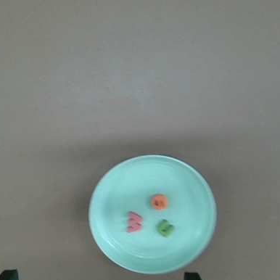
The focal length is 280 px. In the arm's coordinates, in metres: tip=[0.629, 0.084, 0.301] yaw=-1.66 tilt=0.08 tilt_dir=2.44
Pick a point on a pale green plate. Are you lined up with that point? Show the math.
Pale green plate: pixel (186, 193)
Where the gripper would land: (122, 178)
Gap right in the image ≈ 0.104 m
Gap up in the image ≈ -0.025 m
Image right, in the arm's axes = (cos(yaw), sin(yaw)) = (cos(-1.66), sin(-1.66)) = (-0.089, -0.996)
Image up, in the arm's axes = (-sin(yaw), cos(yaw)) = (0.996, -0.089)
Move = gap right · image right + gap up · image up = 0.104 · (-0.089, -0.996) + (-0.025) · (0.996, -0.089) = (-0.034, -0.101) m
Goal = tip + move = (0.629, 0.084) + (-0.034, -0.101) = (0.595, -0.017) m
Length of the move = √((-0.034)² + (-0.101)²) = 0.107 m
Lined up (within 0.02 m)? 0.107 ≥ 0.02, so no
